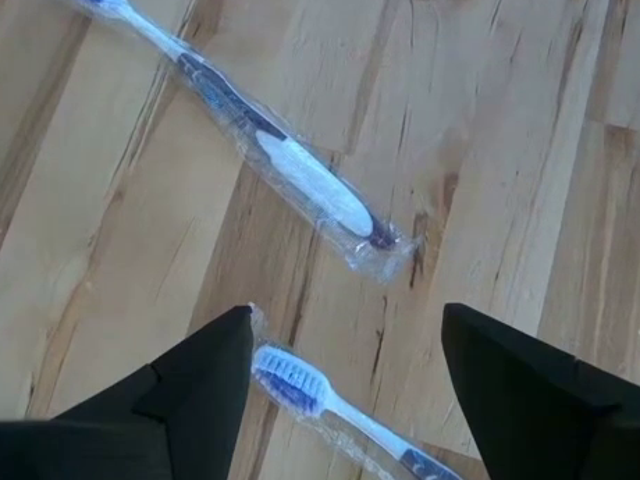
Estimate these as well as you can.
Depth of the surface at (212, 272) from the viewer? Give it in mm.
180 millimeters

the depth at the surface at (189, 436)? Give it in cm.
6.5 centimeters

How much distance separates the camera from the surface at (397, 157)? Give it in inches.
7.4 inches

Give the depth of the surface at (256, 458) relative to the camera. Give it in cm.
16.6 centimeters

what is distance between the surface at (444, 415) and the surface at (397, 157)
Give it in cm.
10.2 centimeters

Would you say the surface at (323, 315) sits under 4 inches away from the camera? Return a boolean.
False

